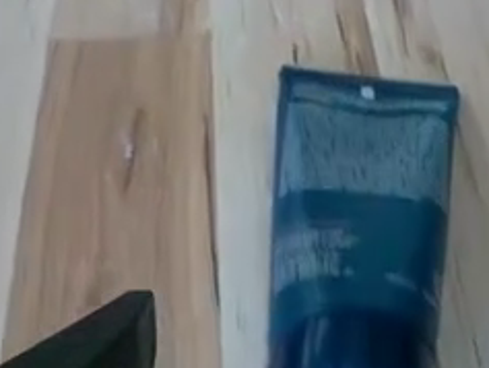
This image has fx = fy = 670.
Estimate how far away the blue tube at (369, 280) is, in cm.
12.2
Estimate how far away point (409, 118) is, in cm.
15.8
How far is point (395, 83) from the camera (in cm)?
17.3
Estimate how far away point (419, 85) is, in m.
0.173
